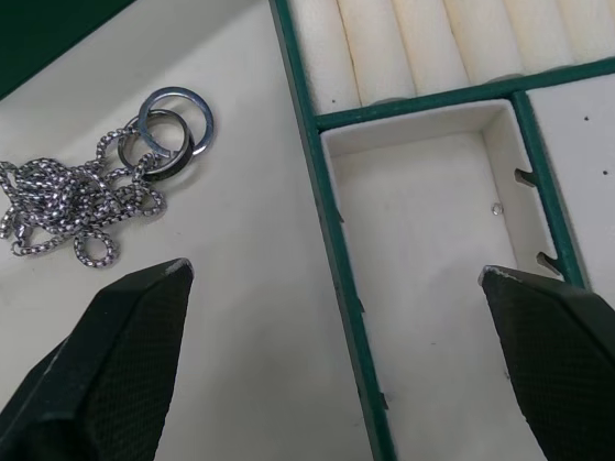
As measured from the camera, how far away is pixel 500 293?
0.311ft

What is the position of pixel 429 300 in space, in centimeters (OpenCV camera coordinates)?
(3.3, 1.9, 11.5)

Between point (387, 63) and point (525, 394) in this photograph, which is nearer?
point (525, 394)

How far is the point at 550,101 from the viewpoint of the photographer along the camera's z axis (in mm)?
109

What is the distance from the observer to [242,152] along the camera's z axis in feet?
0.429

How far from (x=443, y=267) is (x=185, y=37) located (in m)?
0.108

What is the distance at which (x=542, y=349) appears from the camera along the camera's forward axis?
7.7cm

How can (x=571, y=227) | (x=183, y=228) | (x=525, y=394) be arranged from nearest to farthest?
(x=525, y=394) < (x=571, y=227) < (x=183, y=228)

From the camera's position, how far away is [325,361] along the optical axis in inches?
4.57

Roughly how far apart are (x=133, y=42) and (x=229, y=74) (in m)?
0.034

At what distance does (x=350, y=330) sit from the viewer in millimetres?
106

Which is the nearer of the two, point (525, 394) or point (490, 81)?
point (525, 394)

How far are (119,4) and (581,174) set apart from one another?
5.70 inches

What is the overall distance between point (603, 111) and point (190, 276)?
0.111m

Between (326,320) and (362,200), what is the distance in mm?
35

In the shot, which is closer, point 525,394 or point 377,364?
point 525,394

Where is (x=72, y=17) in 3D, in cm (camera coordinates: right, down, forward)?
(-7.1, -6.5, 12.9)

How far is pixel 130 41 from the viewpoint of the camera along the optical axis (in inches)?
5.45

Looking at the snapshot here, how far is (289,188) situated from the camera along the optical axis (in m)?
0.128

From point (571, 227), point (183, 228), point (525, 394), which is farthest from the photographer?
point (183, 228)

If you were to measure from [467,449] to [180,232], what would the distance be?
9.6cm

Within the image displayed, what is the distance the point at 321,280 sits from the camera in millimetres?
121

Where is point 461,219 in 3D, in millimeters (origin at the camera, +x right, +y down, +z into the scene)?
(43, -3, 119)
